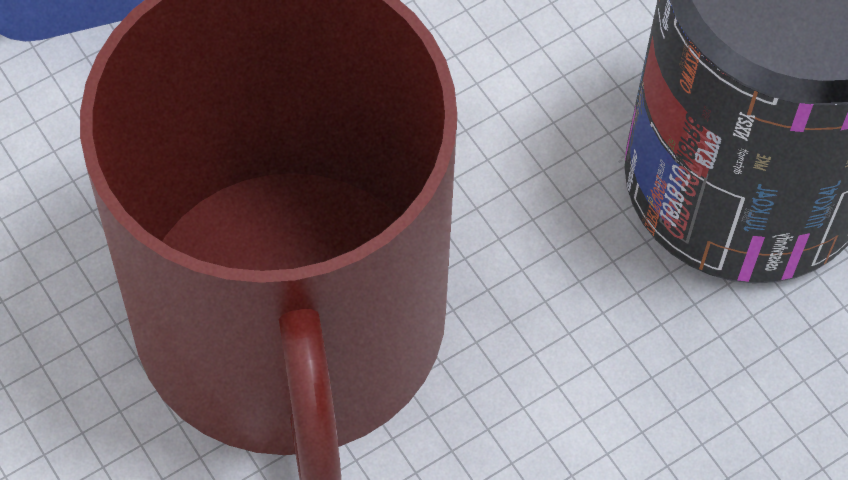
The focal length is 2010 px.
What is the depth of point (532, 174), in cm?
60.6
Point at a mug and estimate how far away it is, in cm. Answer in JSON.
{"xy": [277, 187], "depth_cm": 59.8}
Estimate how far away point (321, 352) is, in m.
0.47
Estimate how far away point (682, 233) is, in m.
0.58
